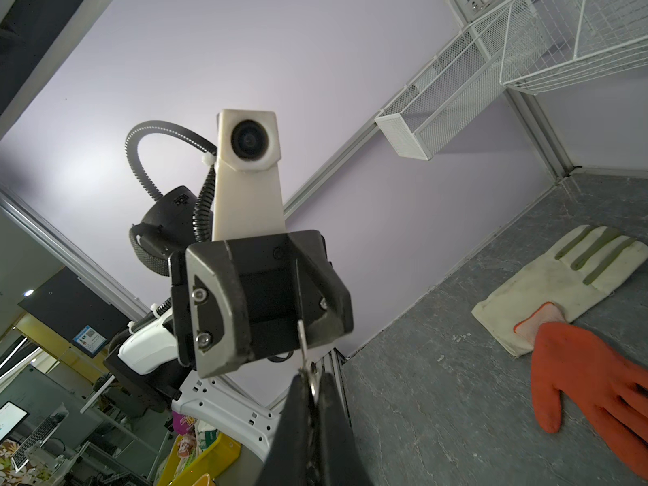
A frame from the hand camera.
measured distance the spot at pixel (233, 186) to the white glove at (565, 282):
56.0 cm
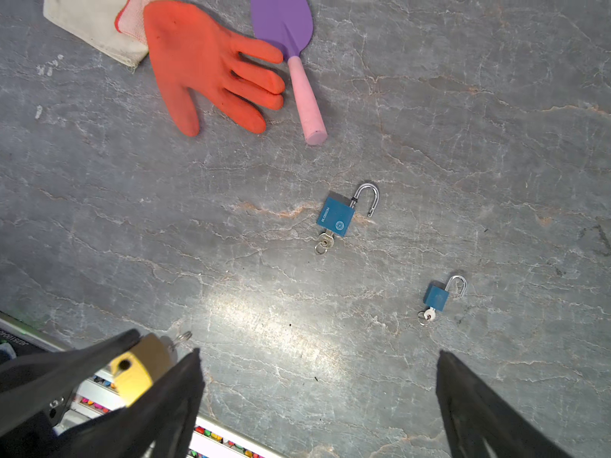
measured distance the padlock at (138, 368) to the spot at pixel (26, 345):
36.9 cm
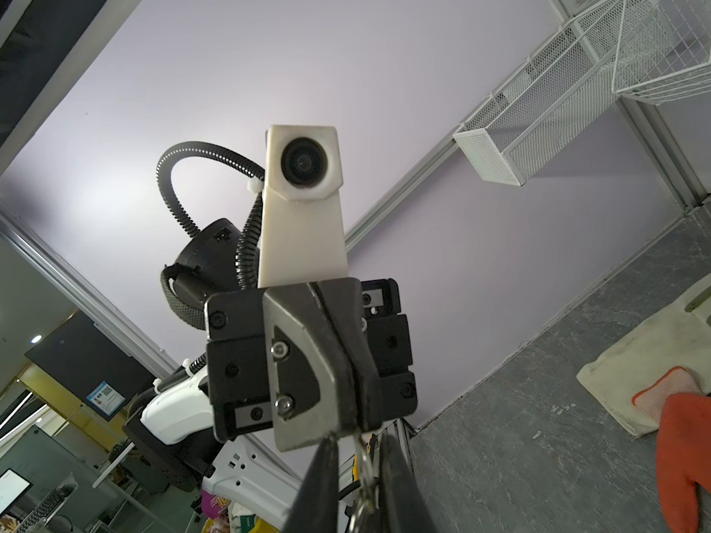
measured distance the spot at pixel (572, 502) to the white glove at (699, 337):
26.1 cm
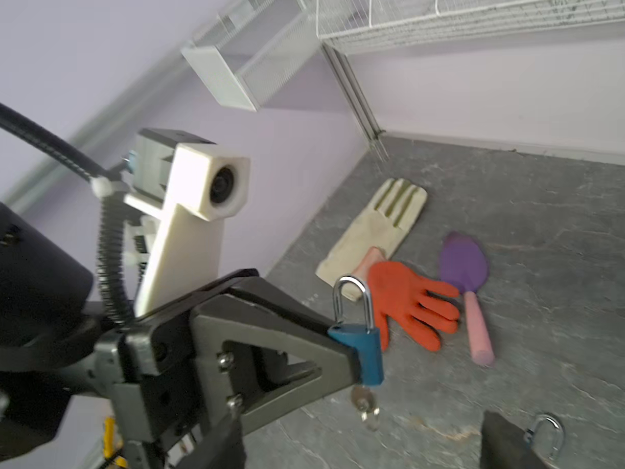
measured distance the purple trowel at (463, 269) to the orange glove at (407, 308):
10.3 cm
